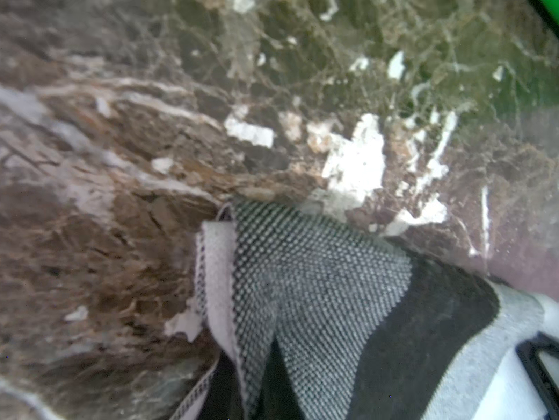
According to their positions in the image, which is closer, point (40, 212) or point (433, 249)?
point (40, 212)

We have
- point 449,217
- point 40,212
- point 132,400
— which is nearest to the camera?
point 40,212

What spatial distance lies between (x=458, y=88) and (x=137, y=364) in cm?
17.7

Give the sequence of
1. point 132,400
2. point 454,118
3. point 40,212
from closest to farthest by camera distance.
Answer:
point 40,212, point 132,400, point 454,118

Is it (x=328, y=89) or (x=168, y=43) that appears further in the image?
(x=328, y=89)

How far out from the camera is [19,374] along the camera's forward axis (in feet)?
0.21

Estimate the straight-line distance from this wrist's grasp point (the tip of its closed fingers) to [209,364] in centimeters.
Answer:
2.1

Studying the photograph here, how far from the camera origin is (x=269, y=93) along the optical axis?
0.08 m

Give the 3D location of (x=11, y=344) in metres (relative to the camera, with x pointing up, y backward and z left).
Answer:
(-0.037, -0.060, 0.080)

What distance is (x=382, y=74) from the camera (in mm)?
99

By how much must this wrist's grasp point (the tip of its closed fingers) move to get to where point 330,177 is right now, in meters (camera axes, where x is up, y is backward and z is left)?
(0.063, -0.005, -0.032)

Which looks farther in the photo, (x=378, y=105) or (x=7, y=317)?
(x=378, y=105)

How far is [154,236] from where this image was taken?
0.07 metres

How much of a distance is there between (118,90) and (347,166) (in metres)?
0.09

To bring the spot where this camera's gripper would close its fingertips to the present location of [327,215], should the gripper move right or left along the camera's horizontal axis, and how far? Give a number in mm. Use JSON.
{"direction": "right", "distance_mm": 32}

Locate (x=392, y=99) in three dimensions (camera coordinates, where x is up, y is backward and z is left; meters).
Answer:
(0.043, -0.105, -0.046)

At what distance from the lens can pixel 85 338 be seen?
70 mm

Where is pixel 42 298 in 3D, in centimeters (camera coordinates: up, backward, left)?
(-2.4, -6.1, 7.0)

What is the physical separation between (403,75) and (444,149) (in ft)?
0.15

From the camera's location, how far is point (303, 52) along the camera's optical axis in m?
0.08

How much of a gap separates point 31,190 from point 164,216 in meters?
0.03

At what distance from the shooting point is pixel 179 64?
0.210 feet

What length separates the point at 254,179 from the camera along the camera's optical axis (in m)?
0.08

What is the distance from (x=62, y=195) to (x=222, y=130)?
0.05 metres

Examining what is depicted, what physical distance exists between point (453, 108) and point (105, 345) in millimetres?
175

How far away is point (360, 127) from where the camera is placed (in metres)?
0.10

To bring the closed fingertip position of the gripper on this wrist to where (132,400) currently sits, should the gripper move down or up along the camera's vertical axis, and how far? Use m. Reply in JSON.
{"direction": "down", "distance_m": 0.018}
